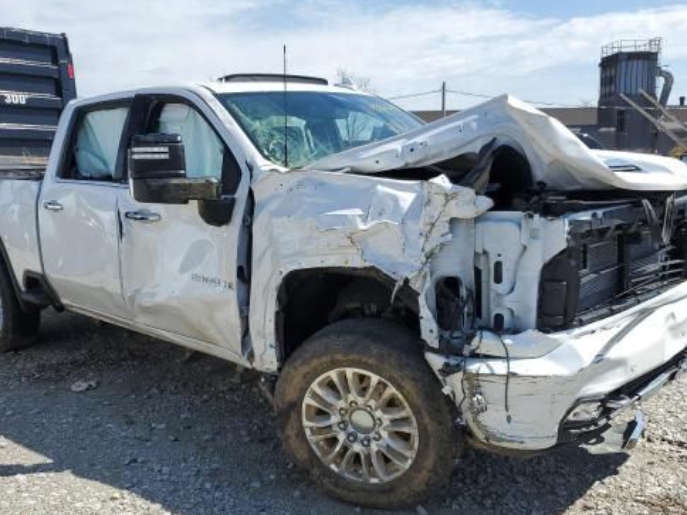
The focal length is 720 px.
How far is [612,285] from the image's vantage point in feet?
11.2

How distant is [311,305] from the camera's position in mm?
3664

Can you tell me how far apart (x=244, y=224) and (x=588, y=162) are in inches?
63.6

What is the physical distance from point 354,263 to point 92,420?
2.23m

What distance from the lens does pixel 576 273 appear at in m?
2.93

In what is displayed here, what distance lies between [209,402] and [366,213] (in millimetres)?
2137

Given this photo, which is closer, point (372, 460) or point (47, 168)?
point (372, 460)

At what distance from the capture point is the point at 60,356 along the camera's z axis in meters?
5.62

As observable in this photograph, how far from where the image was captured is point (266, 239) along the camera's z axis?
3.44m

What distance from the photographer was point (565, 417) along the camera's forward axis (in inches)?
112

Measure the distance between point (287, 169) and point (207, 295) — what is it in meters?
0.82

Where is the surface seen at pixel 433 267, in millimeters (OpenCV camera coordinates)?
(369, 41, 2975)

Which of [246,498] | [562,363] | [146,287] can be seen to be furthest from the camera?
[146,287]

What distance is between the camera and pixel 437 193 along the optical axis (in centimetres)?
294

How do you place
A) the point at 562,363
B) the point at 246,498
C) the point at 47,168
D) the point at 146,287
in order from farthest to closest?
the point at 47,168 → the point at 146,287 → the point at 246,498 → the point at 562,363

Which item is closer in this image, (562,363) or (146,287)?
(562,363)

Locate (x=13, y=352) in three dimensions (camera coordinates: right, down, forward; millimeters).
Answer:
(-2673, 770, 5745)

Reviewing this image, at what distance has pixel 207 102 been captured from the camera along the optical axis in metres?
3.93

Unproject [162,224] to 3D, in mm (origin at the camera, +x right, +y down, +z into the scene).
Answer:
(-1010, -182, 3989)

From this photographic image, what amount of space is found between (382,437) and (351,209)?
1023 millimetres

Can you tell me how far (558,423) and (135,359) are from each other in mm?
3621

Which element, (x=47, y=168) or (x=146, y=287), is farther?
(x=47, y=168)

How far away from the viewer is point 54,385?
16.5 feet
